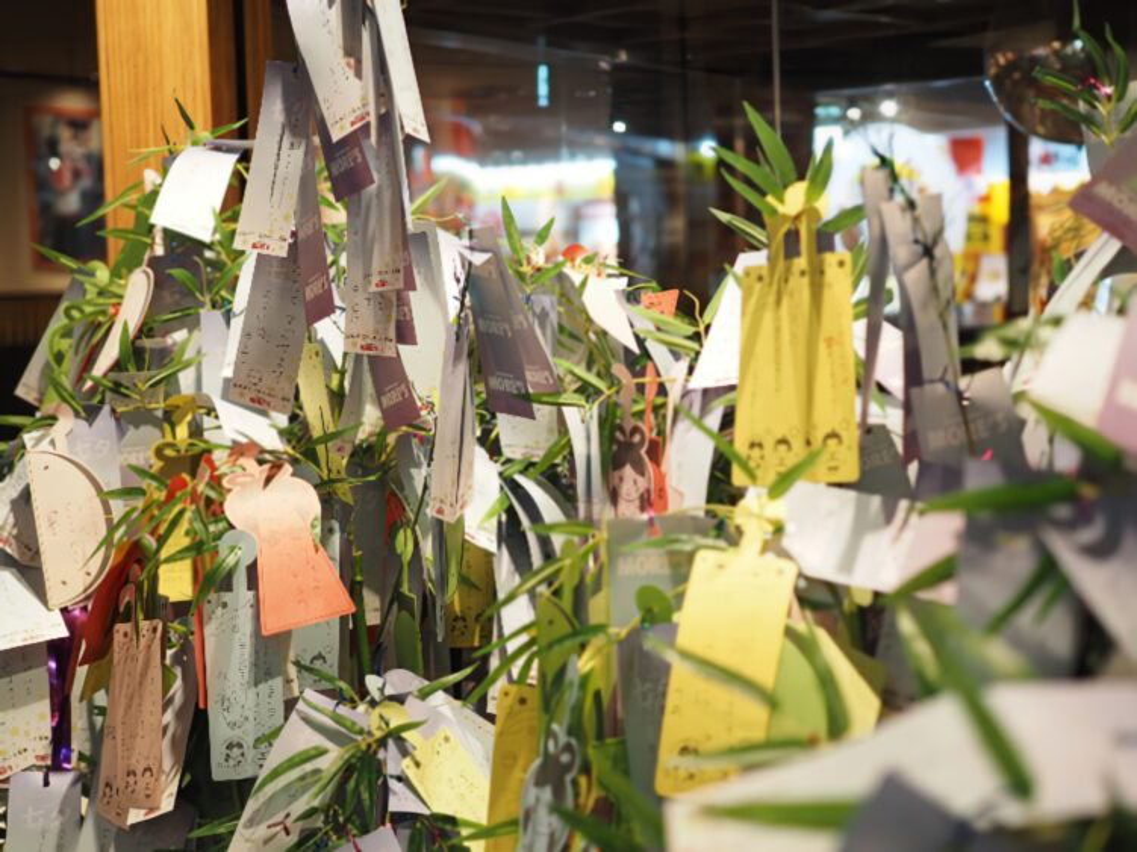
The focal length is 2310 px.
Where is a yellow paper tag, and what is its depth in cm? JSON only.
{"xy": [798, 365], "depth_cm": 112.6}
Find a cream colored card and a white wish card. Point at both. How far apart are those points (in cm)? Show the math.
Cream colored card: pixel (735, 643), depth ≈ 107.0 cm
White wish card: pixel (241, 669), depth ≈ 147.0 cm
Gap in the image plane ≈ 29.1 cm
Depth gap = 147.0 - 107.0 = 40.0 cm
Total distance = √(gap in the image plane² + depth gap²) = √(29.1² + 40.0²) = 49.5 cm
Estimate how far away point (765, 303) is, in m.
1.133
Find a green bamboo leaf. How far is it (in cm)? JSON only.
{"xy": [791, 813], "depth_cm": 84.8}
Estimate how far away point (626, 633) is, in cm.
111.9
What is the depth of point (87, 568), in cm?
157.6
